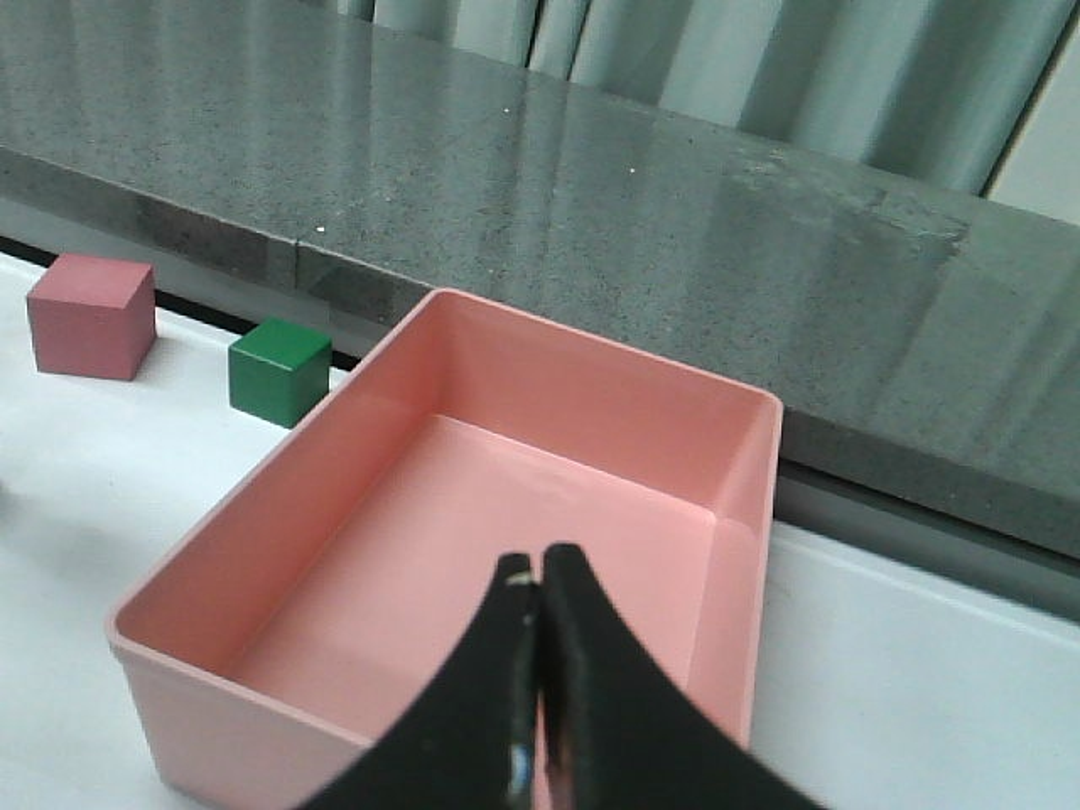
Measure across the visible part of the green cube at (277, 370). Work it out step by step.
True span ≈ 6.6 cm
Endpoints: (264, 417), (292, 324)
Span in the image = √((292 − 264)² + (417 − 324)²) = 97 px
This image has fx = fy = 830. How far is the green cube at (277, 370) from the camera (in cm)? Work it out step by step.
Distance from the camera = focal length × true span / span in the image = 830 × 6.6 / 97 = 56.5 cm
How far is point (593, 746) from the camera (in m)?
0.07
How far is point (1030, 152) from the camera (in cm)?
101.6
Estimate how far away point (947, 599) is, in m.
0.56
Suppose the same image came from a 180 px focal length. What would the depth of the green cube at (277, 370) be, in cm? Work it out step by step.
Distance from the camera = focal length × true span / span in the image = 180 × 6.6 / 97 = 12.2 cm
